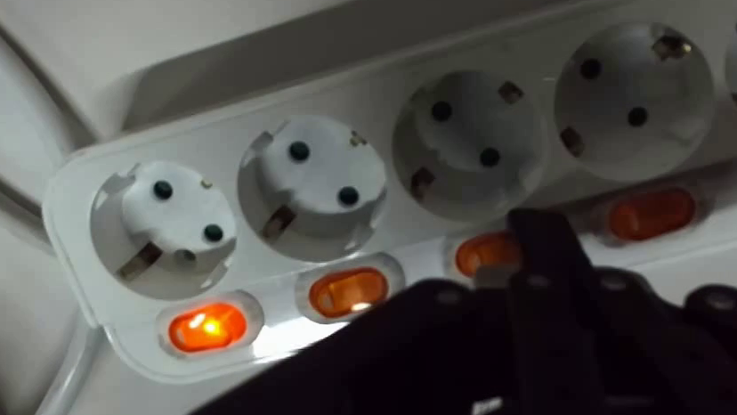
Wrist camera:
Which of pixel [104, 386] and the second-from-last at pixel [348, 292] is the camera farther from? pixel [104, 386]
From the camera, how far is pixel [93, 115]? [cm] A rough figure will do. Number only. 21
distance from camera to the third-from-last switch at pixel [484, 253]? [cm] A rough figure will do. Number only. 18
